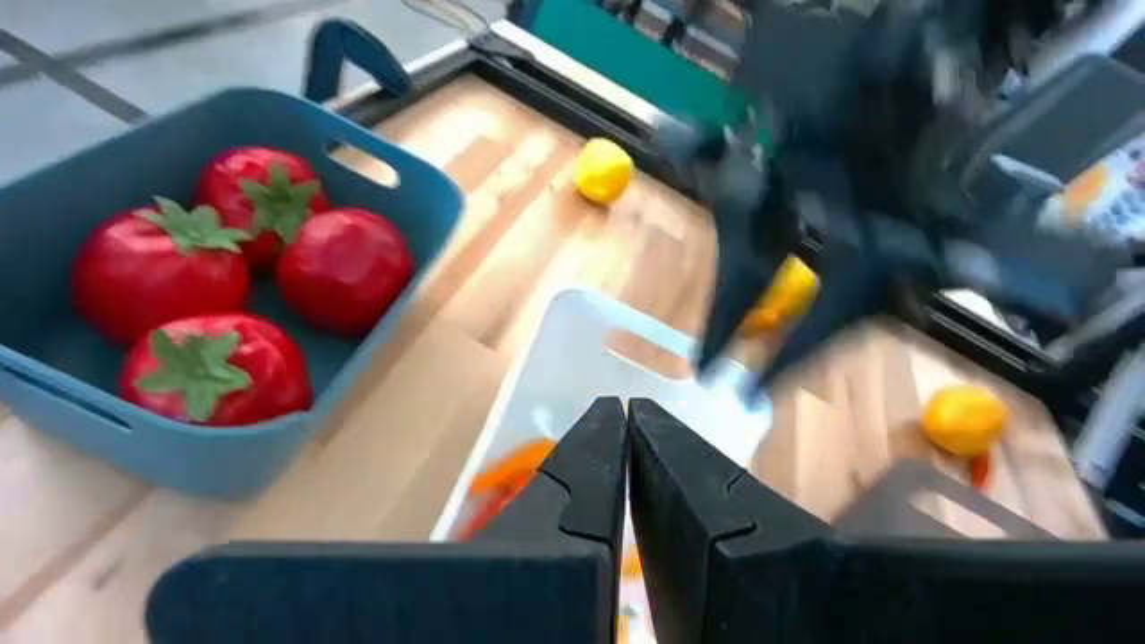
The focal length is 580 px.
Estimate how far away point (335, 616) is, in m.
0.036
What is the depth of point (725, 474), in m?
0.073
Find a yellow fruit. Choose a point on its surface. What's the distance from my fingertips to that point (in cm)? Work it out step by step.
Where the fingertips would meet: at (630, 428), depth ≈ 11.0 cm
Yellow fruit: at (602, 161), depth ≈ 51.6 cm
Ahead = object depth - fingertip depth = 51.6 - 11.0 = 40.6 cm
Right of the fingertips ≈ 1.3 cm
Down from the fingertips ≈ -16.6 cm
Straight-line distance = sqrt(ahead^2 + right^2 + down^2) = sqrt(40.6^2 + 1.3^2 + (-16.6)^2) = 43.9 cm
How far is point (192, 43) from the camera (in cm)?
200.0
